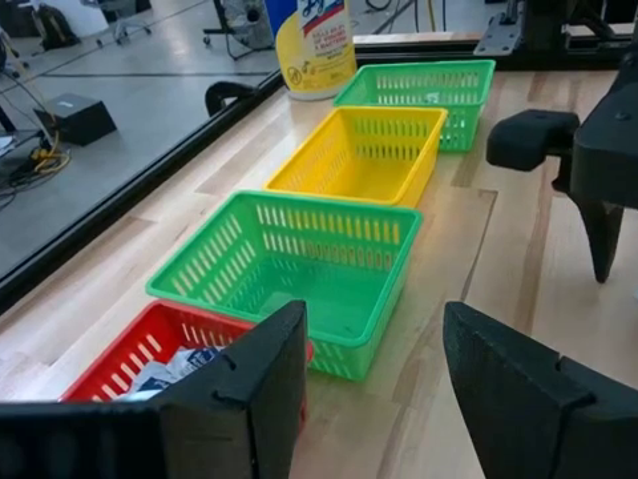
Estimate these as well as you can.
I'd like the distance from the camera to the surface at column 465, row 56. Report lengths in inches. approx. 23.2 in
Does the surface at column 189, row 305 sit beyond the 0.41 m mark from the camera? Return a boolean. false
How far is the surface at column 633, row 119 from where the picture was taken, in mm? approx. 178 mm
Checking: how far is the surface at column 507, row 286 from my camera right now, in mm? approx. 289 mm
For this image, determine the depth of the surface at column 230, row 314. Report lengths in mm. approx. 241 mm
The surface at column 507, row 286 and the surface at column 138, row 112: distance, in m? approx. 3.437 m
